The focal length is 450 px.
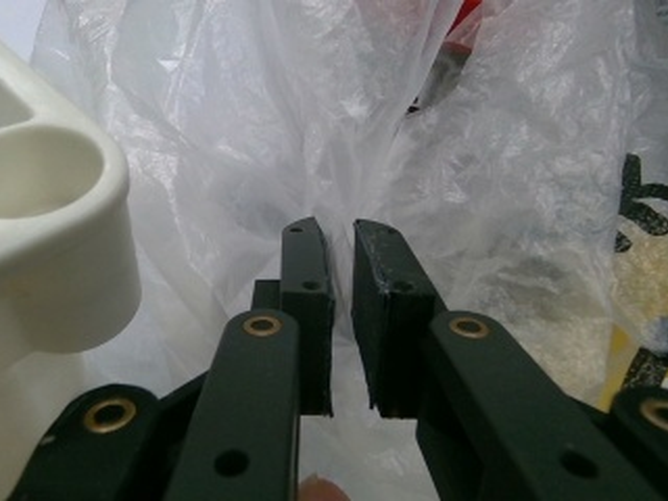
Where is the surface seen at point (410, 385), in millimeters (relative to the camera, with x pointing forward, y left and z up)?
(80, -13, -23)

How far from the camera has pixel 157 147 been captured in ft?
0.468

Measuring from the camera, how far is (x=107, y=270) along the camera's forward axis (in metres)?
0.054

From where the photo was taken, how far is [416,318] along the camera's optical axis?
0.250 ft

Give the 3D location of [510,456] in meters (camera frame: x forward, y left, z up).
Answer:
(0.051, -0.019, -0.023)

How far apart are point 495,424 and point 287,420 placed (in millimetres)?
25

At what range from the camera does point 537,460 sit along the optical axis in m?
0.051

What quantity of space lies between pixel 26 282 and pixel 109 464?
2.2 cm

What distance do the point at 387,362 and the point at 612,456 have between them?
35 millimetres

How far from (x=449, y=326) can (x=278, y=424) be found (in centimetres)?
3.3

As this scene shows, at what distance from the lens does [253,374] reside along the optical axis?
0.202 ft

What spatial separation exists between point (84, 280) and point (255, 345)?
1.03 inches

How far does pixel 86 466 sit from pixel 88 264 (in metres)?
0.023

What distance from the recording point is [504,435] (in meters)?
0.054

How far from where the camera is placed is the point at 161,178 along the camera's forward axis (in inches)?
5.58

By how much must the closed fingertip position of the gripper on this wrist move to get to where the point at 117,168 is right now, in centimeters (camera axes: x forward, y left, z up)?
(-6.3, 2.4, 1.7)

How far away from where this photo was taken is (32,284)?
1.78 inches

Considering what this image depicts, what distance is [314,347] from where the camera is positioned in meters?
0.081

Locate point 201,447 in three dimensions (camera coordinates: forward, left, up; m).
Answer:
(0.050, 0.015, -0.022)

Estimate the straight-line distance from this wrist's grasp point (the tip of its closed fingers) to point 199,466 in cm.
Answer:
6.9

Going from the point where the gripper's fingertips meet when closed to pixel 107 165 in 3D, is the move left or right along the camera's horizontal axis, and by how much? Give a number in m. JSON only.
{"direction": "left", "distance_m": 0.025}
